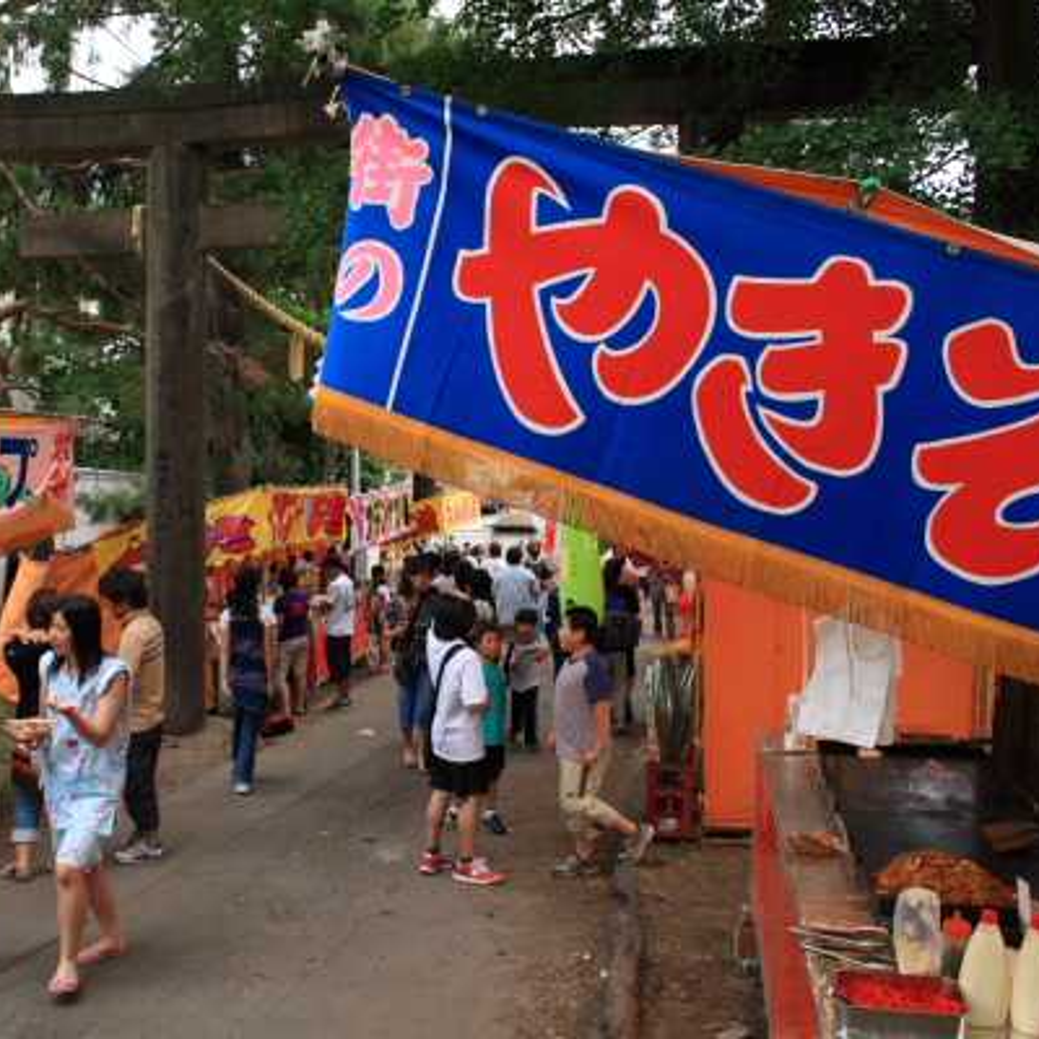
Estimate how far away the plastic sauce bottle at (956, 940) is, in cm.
325.6
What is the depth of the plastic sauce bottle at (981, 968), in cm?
296.5
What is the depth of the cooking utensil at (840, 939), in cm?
352.1
